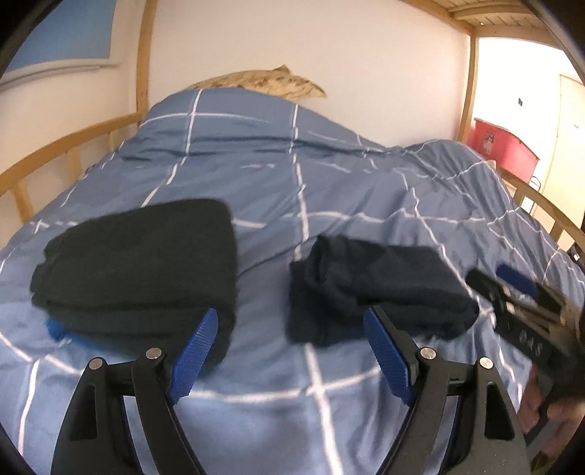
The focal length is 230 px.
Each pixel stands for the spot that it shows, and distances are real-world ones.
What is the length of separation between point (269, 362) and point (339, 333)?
0.079 m

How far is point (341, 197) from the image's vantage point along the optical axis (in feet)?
1.476

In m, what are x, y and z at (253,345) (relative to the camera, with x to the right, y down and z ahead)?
(-0.039, 0.104, 0.223)

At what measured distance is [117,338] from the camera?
0.138 metres

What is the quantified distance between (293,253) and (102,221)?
0.270 m

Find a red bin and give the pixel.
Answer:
(501,143)

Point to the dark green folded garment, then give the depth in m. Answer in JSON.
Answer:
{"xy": [143, 263], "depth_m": 0.166}

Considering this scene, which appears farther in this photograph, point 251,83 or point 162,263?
point 251,83

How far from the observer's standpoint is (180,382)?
2.55 inches

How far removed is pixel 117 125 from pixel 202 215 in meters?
0.994

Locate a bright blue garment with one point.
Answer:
(55, 329)

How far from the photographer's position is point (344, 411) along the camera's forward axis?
0.542 ft

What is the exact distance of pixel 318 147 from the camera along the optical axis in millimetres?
738

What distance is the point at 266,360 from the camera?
0.210 m

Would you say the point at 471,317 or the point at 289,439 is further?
the point at 471,317

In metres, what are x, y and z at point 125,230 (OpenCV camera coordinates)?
(-0.177, -0.020, 0.196)

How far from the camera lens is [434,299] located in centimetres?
22.9

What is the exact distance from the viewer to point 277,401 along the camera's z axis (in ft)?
0.566

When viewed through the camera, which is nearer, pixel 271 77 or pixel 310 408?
pixel 310 408

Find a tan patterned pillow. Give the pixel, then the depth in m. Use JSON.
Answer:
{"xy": [263, 80], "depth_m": 0.637}

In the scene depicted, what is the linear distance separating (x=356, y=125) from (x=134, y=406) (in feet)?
4.173
